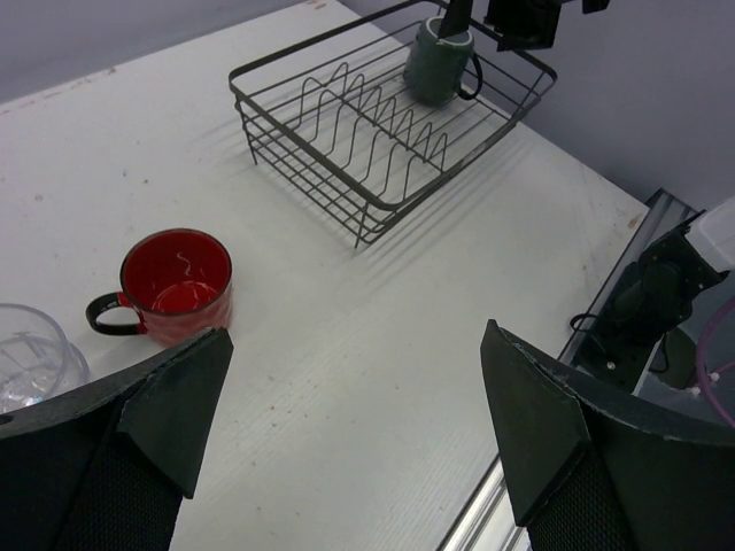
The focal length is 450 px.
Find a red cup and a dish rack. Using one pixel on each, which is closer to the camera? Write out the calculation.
Red cup: at (177, 272), depth ≈ 43.1 cm
Dish rack: at (340, 126), depth ≈ 64.0 cm
Depths: 43.1 < 64.0
Answer: red cup
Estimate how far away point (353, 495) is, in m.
0.394
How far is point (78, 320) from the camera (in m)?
0.419
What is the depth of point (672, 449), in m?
0.060
